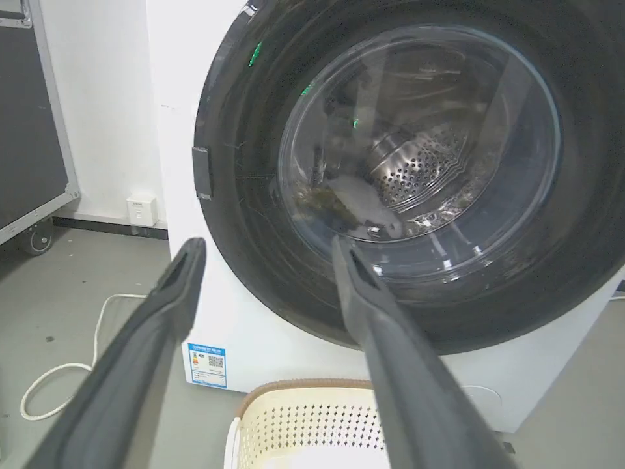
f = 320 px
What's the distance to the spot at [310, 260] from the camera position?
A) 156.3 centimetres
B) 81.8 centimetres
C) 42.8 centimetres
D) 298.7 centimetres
C
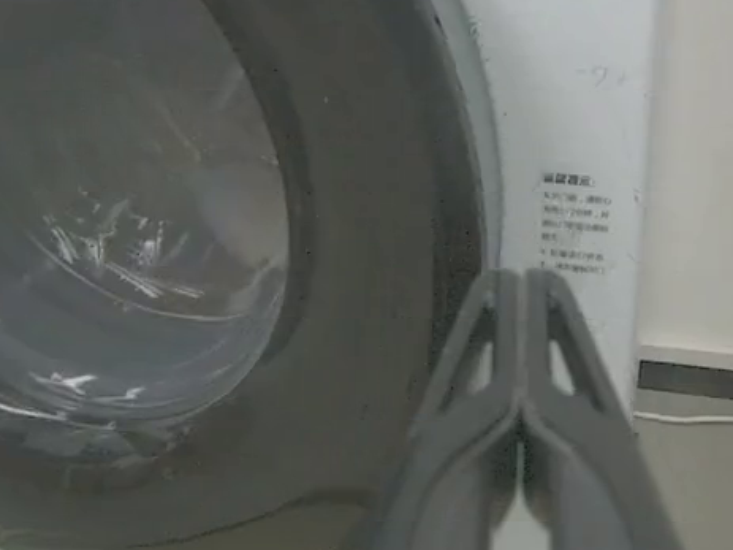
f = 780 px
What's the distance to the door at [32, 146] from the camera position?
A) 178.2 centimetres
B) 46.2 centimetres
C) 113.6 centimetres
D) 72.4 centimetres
B
